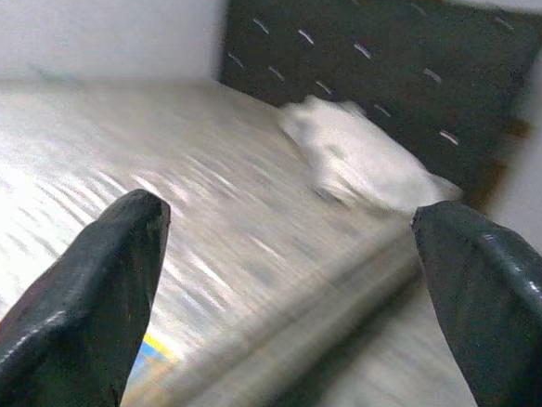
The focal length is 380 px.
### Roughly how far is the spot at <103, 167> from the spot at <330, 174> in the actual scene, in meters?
~0.57 m

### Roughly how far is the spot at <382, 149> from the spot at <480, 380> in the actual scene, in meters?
~1.01 m

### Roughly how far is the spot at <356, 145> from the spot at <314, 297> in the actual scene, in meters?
~0.50 m

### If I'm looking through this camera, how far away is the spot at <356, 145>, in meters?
~1.01 m

